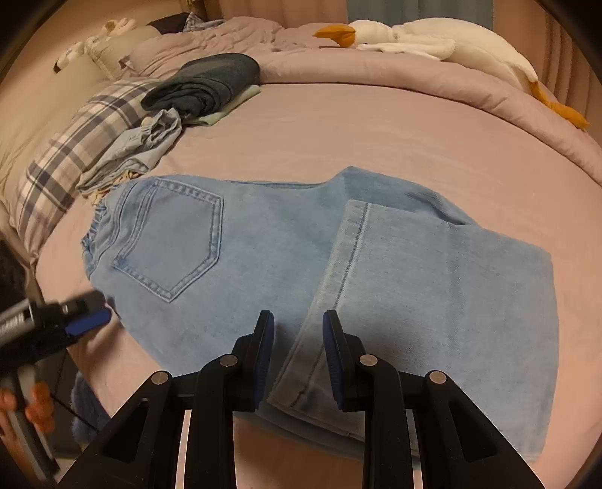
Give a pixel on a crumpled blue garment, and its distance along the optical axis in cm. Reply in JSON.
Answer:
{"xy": [147, 147], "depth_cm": 28.8}

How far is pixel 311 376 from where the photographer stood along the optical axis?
4.47 inches

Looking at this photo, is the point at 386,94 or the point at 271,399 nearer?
the point at 271,399

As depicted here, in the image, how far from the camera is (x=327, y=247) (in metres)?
0.156

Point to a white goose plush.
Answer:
[433, 41]

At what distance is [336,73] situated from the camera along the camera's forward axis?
37.8 centimetres

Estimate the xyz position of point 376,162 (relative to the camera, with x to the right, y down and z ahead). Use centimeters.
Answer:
(7.9, -10.0, 22.5)

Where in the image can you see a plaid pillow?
[68,158]

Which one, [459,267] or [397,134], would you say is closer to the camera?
[459,267]

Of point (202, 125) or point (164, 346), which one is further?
point (202, 125)

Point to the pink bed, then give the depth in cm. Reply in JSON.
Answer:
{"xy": [339, 132], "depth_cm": 27.0}

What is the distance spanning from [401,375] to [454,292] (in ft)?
0.254

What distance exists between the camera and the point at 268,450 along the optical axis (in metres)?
0.098

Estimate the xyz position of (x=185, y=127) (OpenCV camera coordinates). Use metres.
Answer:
(-0.238, -0.263, 0.379)

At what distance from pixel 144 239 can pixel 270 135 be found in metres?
0.214

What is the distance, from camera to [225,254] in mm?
168

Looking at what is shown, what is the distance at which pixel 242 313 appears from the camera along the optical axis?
145mm

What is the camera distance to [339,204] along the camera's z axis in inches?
6.72

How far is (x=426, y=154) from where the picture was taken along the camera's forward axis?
22.6cm

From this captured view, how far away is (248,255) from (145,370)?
0.125 m

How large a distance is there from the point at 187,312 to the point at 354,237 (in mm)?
128
